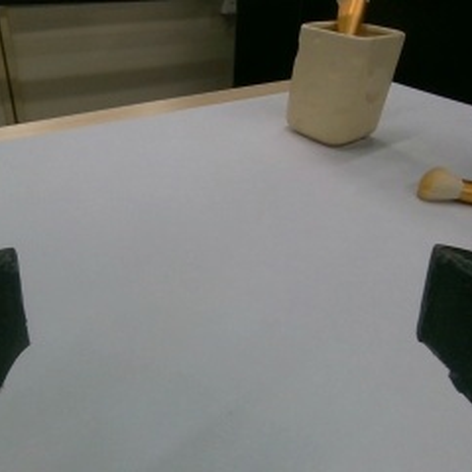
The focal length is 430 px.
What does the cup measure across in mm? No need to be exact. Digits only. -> 95
